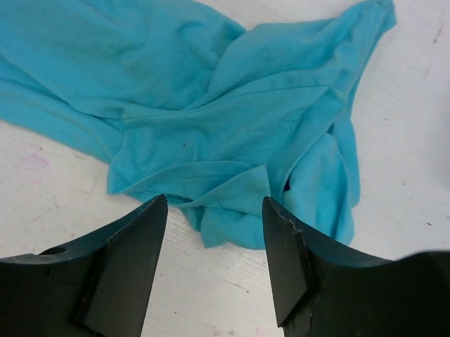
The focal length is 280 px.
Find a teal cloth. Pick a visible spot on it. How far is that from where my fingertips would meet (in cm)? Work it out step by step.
Where the fingertips would meet: at (213, 203), depth ≈ 14.9 cm
Teal cloth: at (209, 114), depth ≈ 24.2 cm
Ahead = object depth - fingertip depth = 24.2 - 14.9 = 9.3 cm
Right of the fingertips ≈ -0.7 cm
Down from the fingertips ≈ -6.8 cm
Straight-line distance = √(ahead² + right² + down²) = √(9.3² + (-0.7)² + (-6.8)²) = 11.5 cm
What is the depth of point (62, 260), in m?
0.063
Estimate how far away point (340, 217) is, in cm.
23.6
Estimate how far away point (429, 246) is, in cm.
28.6
